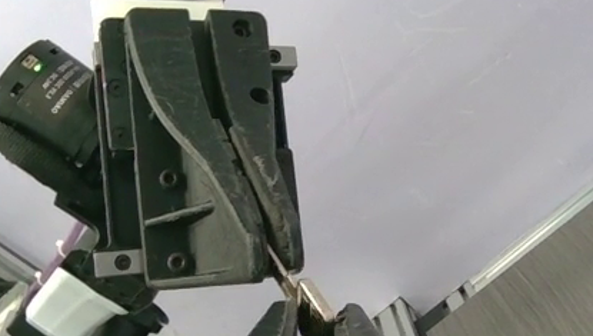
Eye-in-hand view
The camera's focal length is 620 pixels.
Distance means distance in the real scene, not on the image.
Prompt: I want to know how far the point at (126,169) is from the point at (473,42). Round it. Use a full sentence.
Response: The 3D distance between the point at (126,169) and the point at (473,42) comes to 56 centimetres.

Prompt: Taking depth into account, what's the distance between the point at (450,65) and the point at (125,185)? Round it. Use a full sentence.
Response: A string stretched from the point at (450,65) to the point at (125,185) would measure 55 centimetres.

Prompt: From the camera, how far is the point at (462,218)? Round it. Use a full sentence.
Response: The z-distance from the camera to the point at (462,218) is 79 centimetres.

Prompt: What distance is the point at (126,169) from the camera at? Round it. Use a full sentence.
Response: The camera sees the point at (126,169) at a depth of 24 centimetres.

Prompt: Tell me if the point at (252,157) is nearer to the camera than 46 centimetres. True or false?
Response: true

